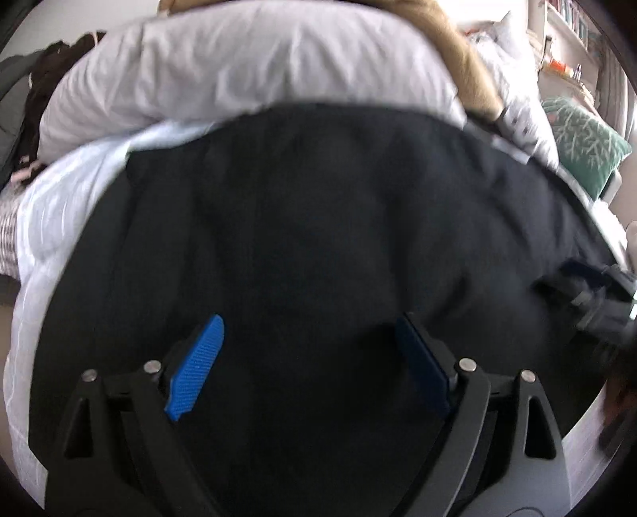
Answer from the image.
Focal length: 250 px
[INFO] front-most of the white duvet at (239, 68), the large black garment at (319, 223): large black garment
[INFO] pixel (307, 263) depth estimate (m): 0.135
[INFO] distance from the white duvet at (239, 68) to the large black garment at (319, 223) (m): 0.255
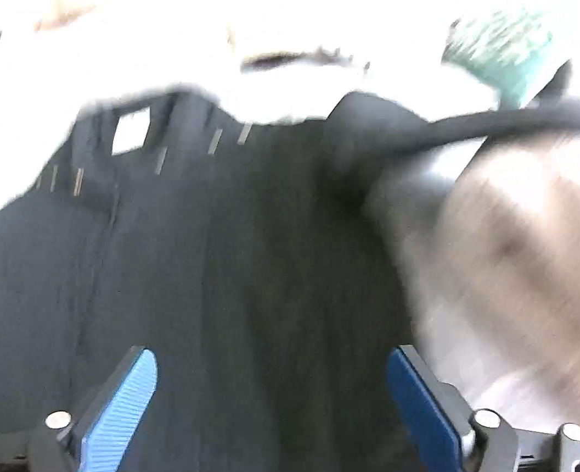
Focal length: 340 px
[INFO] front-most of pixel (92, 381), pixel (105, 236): pixel (92, 381)
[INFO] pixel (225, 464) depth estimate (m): 0.191
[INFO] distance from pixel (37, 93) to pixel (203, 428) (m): 0.754
